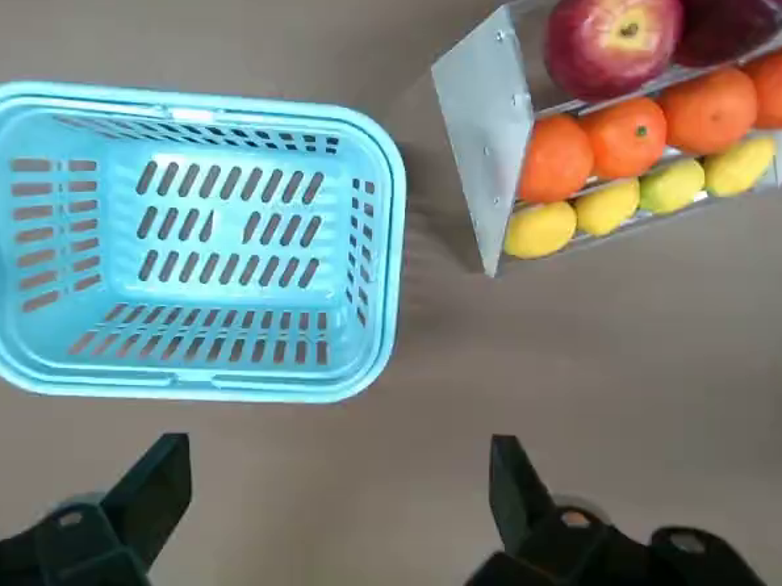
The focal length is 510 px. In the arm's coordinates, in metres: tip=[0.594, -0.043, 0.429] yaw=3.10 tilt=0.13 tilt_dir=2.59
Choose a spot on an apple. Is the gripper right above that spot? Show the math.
Apple: pixel (614, 28)
Spot straight below the gripper: (327, 253)
Offset right in the image ≈ 0.173 m
Offset up in the image ≈ 0.168 m
Image right, in the arm's axes = (cos(yaw), sin(yaw)) = (cos(3.10), sin(3.10)) = (-0.999, 0.042)
Image up, in the arm's axes = (-sin(yaw), cos(yaw)) = (-0.042, -0.999)
Move = offset right × image right + offset up × image up = 0.173 × (-0.999, 0.042) + 0.168 × (-0.042, -0.999) = (-0.180, -0.161) m
New position = tip + move = (0.594, -0.043) + (-0.180, -0.161) = (0.414, -0.204) m
Distance to move = √((-0.180)² + (-0.161)²) = 0.241 m
Lined up (within 0.02 m)? 0.241 ≥ 0.02, so no
